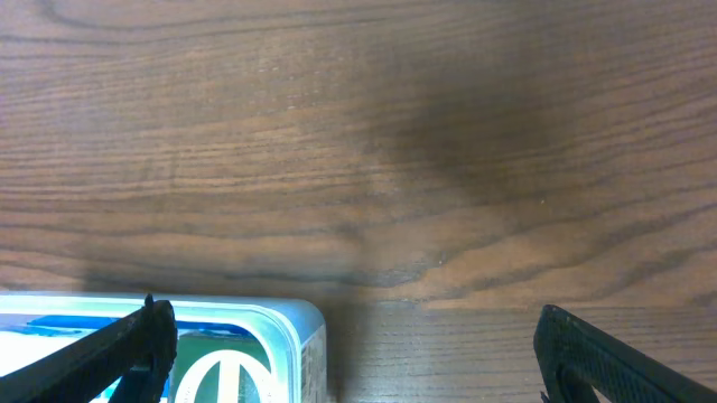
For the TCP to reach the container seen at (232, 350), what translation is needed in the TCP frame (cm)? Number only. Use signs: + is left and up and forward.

(5.8, -6.5, 5.4)

